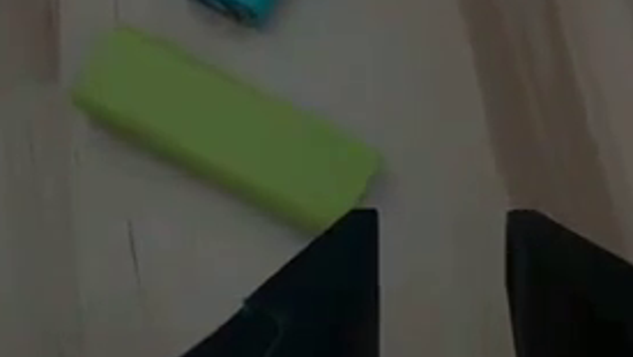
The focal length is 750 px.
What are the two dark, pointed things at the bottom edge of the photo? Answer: They are the fingers of the gripper.
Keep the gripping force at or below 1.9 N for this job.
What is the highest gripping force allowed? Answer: 1.9 N
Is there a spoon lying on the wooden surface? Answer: No, there is no spoon in view.
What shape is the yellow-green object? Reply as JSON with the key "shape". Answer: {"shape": "rectangular"}
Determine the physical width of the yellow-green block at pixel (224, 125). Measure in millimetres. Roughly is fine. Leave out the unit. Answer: 25
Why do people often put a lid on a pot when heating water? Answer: A lid keeps heat in, so the water boils sooner.
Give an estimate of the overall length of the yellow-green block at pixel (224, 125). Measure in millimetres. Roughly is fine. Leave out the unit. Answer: 76
